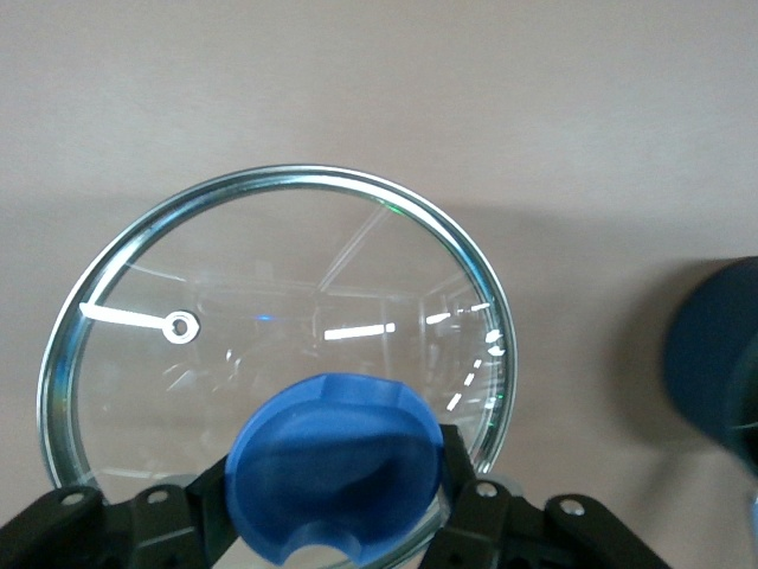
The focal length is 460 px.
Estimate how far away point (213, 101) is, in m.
0.32
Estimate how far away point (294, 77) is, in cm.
31.9
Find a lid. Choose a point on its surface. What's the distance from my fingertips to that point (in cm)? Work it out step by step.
Where the fingertips would meet: at (353, 463), depth ≈ 16.4 cm
Lid: at (272, 277), depth ≈ 34.1 cm
Forward = object depth − fingertip depth = 34.1 − 16.4 = 17.7 cm
Right of the fingertips ≈ -7.1 cm
Down from the fingertips ≈ -7.1 cm
Total distance = √(forward² + right² + down²) = √(17.7² + (-7.1)² + (-7.1)²) = 20.3 cm
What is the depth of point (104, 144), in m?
0.32
